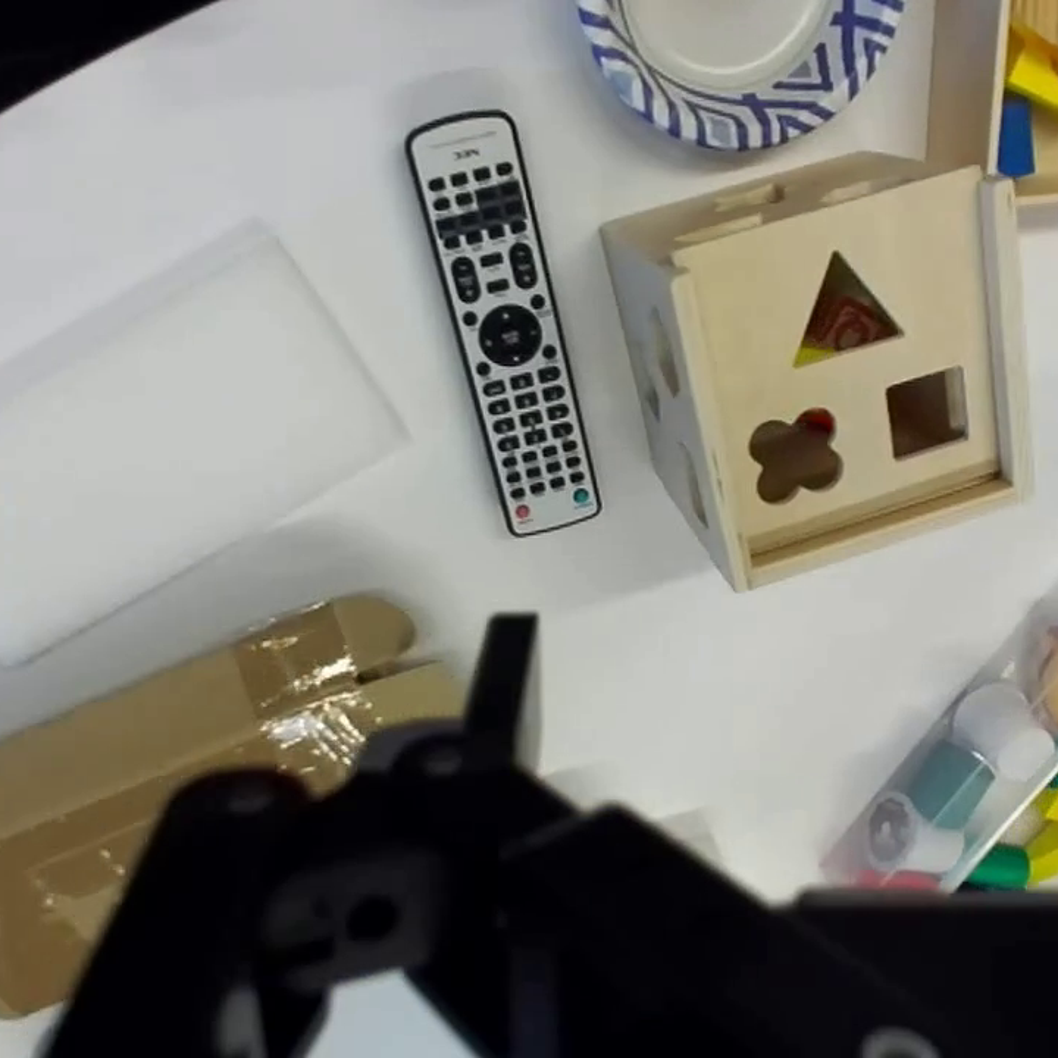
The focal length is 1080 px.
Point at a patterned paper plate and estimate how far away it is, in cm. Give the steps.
Pixel: (736, 71)
Endpoints: (604, 75), (873, 75)
Span in pixels = 873 - 604 = 269 px
Real span ≈ 12.3 cm
Distance from the camera = focal length · real span / span in pixels = 1080 · 12.3 / 269 = 49.4 cm
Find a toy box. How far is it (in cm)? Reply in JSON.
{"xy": [814, 284], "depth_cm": 42.3}
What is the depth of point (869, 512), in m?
0.469
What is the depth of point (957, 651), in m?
0.677
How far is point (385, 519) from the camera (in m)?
0.560
